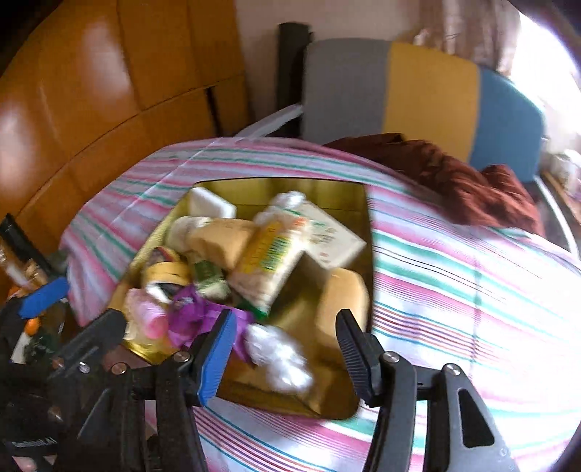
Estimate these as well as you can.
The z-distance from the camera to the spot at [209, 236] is 23 centimeters.
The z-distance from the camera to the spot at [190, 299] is 20 centimeters.
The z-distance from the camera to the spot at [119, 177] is 59 centimeters.
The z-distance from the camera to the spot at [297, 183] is 31 centimeters.
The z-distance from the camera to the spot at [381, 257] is 26 centimeters.
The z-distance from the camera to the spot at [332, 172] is 40 centimeters.
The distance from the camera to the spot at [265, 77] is 107 centimeters.
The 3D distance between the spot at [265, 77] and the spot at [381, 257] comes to 139 centimeters.
